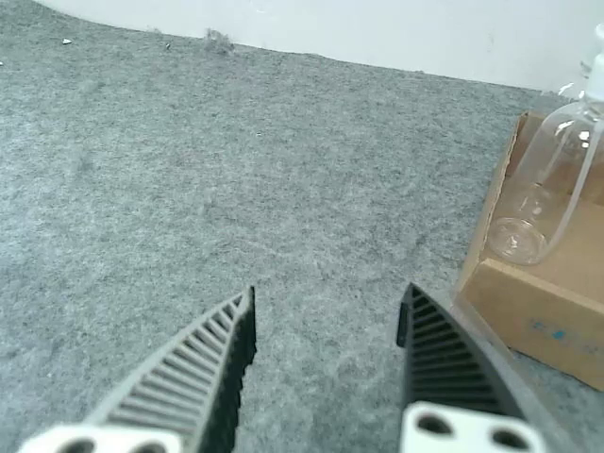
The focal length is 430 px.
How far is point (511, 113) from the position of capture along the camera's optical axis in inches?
15.37

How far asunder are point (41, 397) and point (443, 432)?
22.7 centimetres

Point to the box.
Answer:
(538, 302)

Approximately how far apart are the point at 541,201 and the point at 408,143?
0.108 metres

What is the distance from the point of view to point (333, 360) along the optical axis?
23.1 centimetres

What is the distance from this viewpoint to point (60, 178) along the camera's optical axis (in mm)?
319

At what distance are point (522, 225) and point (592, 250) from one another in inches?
1.70

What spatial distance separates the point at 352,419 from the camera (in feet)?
0.700

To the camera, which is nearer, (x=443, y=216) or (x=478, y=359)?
(x=478, y=359)

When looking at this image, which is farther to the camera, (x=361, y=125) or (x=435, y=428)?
(x=361, y=125)

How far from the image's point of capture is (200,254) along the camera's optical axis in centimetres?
27.8

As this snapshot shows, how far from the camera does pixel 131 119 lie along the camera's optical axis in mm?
365

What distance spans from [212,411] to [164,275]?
200 millimetres

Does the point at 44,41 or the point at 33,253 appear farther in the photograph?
the point at 44,41

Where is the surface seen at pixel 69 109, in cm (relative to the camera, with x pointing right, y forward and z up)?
(-20.1, 37.2, 10.4)

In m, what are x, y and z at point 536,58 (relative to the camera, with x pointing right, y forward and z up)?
(0.237, 0.428, 0.171)

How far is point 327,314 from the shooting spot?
0.250 m

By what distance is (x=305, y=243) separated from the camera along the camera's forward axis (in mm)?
286
